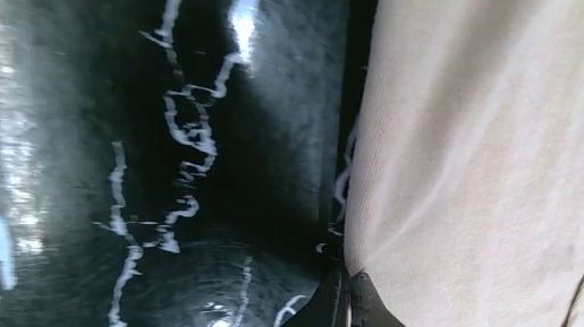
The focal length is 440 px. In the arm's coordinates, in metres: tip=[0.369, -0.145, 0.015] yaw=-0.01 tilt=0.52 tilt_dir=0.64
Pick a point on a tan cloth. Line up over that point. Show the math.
Tan cloth: at (522, 218)
Where the gripper would land: (346, 273)
Offset right in the image ≈ 0.074 m
Offset up in the image ≈ 0.007 m
Image right, in the arm's axes = (cos(yaw), sin(yaw)) = (cos(-0.01), sin(-0.01)) = (1.000, -0.010)
Image up, in the arm's axes = (-sin(yaw), cos(yaw)) = (0.010, 1.000)
Move = offset right × image right + offset up × image up = 0.074 × (1.000, -0.010) + 0.007 × (0.010, 1.000) = (0.074, 0.006) m
New position = tip + move = (0.369, -0.145) + (0.074, 0.006) = (0.443, -0.139) m
Length of the move = √(0.074² + 0.006²) = 0.074 m
Lined up before moving (within 0.02 m)? 0.074 ≥ 0.02, so no
